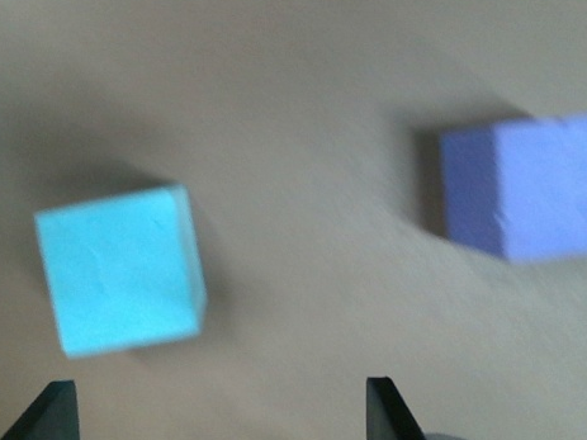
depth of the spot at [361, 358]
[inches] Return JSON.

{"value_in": 11.0}

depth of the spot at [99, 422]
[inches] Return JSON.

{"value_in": 10.5}

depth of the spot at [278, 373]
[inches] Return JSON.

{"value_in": 10.8}

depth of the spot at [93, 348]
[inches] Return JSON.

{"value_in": 8.0}

